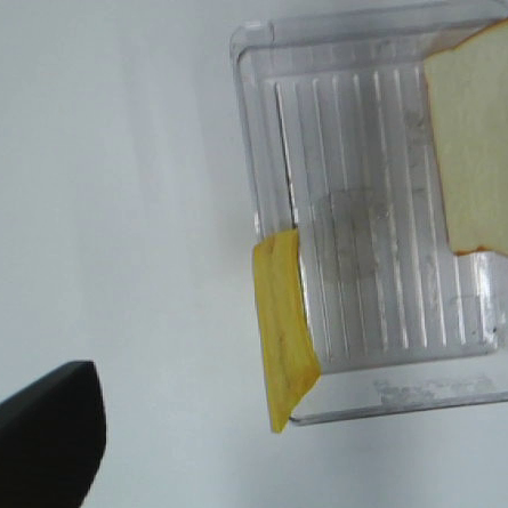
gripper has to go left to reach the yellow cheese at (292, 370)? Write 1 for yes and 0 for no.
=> 1
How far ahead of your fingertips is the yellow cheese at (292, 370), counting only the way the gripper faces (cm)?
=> Still 14.3 cm.
